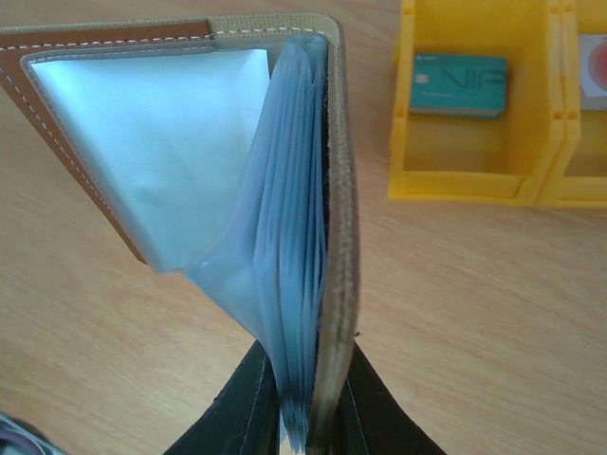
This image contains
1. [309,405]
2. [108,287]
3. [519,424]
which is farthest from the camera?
[108,287]

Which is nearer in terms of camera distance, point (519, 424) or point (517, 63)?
point (519, 424)

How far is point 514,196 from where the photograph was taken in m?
0.31

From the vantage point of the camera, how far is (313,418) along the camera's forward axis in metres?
0.06

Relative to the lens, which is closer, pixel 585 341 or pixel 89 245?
pixel 585 341

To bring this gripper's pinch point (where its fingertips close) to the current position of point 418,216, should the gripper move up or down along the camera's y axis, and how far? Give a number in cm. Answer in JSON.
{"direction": "up", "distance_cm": 4.1}

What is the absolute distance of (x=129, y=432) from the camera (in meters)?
0.34

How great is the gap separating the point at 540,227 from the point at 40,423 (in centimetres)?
50.3

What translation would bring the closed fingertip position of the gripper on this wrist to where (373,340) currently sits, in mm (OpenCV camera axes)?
(64, 70, 237)

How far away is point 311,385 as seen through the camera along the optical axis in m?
0.07

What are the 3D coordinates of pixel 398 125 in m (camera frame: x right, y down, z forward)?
(0.075, -0.076, 0.284)

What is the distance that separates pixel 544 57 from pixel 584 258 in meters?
0.17

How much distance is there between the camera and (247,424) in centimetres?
5.5

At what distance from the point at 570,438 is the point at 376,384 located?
0.35 meters

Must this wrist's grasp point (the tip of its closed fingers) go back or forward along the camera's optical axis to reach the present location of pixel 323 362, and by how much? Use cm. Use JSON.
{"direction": "back", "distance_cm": 3.1}

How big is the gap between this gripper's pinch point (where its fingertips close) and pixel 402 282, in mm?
260

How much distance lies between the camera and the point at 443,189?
1.026 ft

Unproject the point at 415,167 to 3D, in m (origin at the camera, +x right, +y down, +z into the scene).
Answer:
(0.109, -0.055, 0.354)

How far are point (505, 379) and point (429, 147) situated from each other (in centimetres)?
21.6

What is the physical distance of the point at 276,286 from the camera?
2.81 inches

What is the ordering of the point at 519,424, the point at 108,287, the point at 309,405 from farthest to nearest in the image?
the point at 108,287 > the point at 519,424 > the point at 309,405

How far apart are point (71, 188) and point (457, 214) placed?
394mm

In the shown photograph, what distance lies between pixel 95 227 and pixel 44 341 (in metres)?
0.12

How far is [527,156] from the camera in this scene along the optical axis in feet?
0.99

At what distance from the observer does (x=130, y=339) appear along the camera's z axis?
35.8cm

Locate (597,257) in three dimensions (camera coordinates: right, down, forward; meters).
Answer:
(0.259, 0.029, 0.322)

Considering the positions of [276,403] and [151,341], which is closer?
[276,403]
